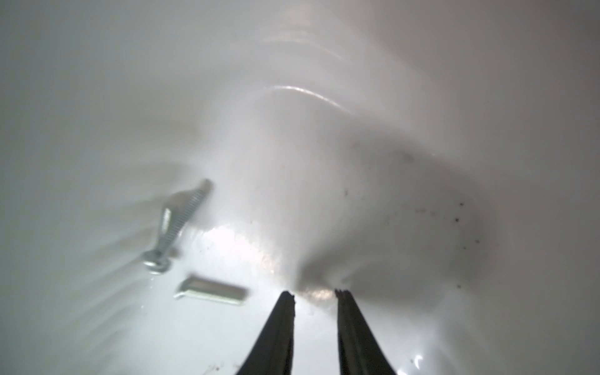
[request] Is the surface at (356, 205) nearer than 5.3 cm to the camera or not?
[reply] No
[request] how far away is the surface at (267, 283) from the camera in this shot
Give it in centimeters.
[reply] The camera is 10.0 cm from the surface at (267, 283).
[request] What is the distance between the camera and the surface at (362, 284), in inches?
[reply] 3.8 in or so.
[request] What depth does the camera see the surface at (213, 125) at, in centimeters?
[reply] The depth is 8.8 cm.
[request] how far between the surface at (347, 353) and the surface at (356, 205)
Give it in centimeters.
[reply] They're about 5.0 cm apart.
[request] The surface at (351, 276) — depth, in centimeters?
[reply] It's about 9.7 cm away.
